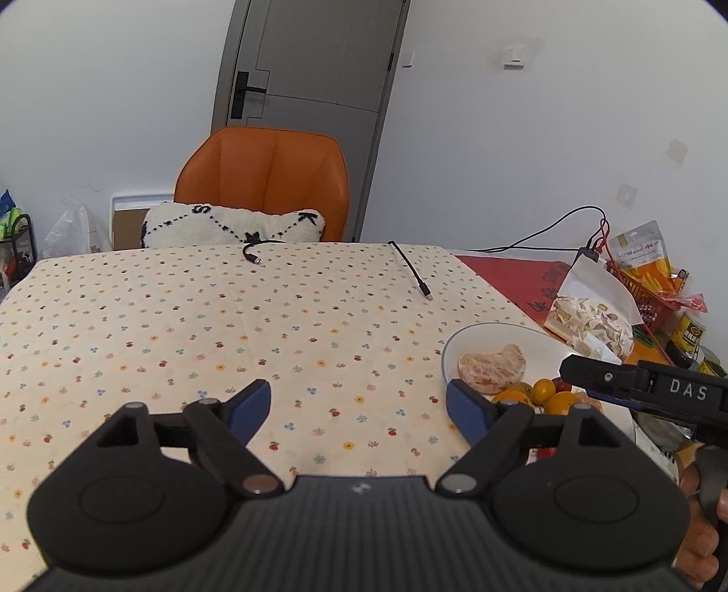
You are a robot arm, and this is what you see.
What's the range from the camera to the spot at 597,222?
Approx. 74.6 cm.

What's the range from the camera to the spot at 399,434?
Approx. 24.4 cm.

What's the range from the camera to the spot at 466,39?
Approx. 103.8 cm.

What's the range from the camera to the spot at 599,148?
Approx. 69.5 cm.

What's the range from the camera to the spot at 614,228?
Approx. 70.0 cm.

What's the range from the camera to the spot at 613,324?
Approx. 37.2 cm.

